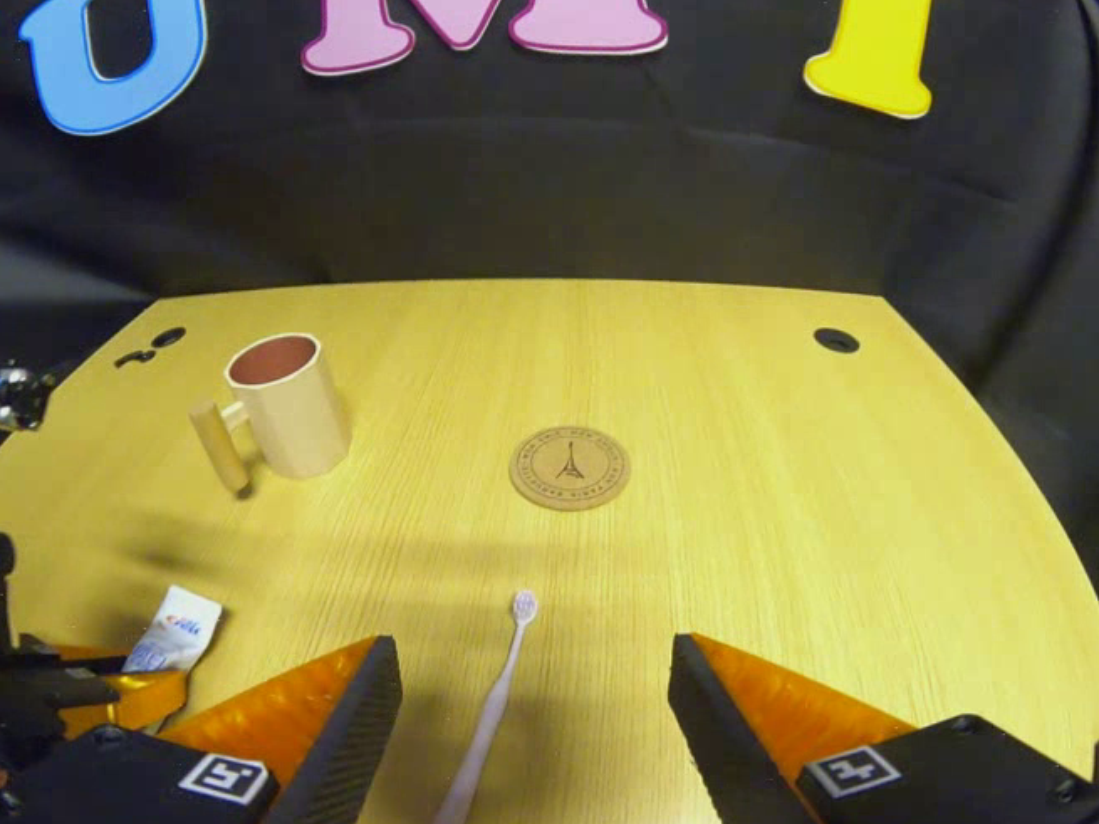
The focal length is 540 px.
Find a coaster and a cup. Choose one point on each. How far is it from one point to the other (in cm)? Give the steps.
Coaster: pixel (571, 460), depth ≈ 42.2 cm
Cup: pixel (287, 405), depth ≈ 37.3 cm
Gap in the image plane ≈ 21.7 cm
Depth gap = 42.2 - 37.3 = 4.9 cm
Straight-line distance = √(gap in the image plane² + depth gap²) = √(21.7² + 4.9²) = 22.2 cm
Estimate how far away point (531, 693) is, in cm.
26.7
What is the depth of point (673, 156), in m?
0.50
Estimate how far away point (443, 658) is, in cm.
28.8
